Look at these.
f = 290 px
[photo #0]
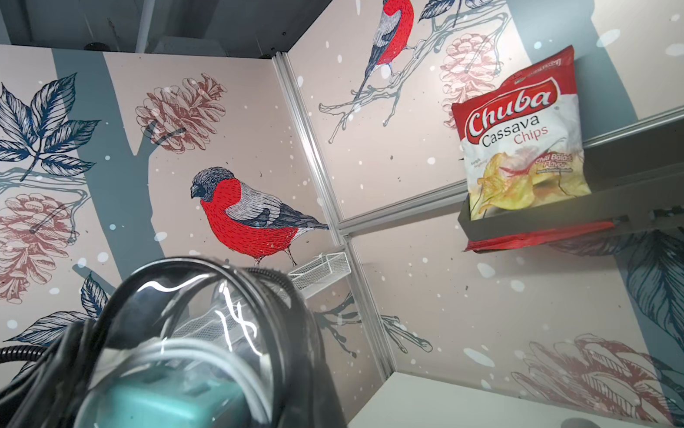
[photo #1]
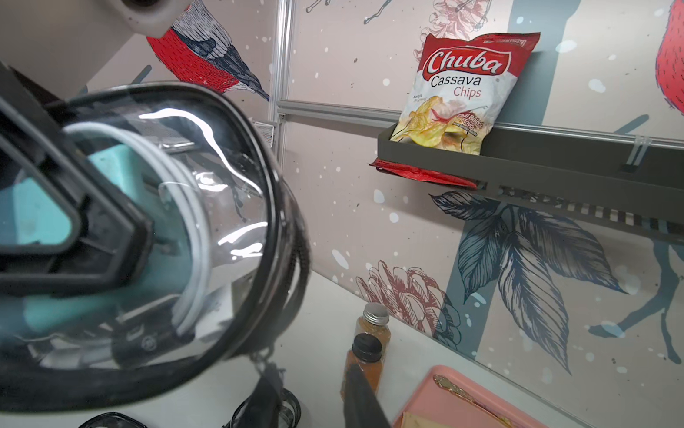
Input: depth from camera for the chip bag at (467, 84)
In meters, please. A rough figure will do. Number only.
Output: 0.50
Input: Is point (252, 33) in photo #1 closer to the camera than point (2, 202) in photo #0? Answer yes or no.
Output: no
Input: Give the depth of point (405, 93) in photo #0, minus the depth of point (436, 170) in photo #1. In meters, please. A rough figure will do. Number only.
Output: 0.20
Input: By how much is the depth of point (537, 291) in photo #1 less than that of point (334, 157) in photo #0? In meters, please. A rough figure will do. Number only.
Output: 0.27
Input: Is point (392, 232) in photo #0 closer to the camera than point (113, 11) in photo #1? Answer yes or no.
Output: no
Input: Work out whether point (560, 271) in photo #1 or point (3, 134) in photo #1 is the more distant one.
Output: point (560, 271) in photo #1
